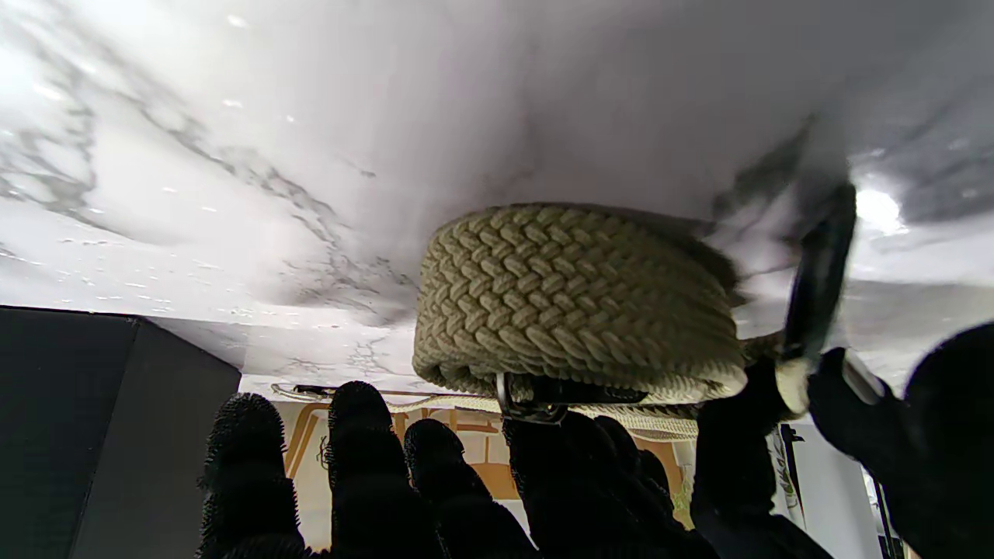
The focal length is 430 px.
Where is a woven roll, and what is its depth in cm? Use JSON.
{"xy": [571, 297], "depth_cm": 7.0}
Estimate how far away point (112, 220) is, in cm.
9.9
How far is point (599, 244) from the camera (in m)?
0.074
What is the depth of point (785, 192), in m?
0.084
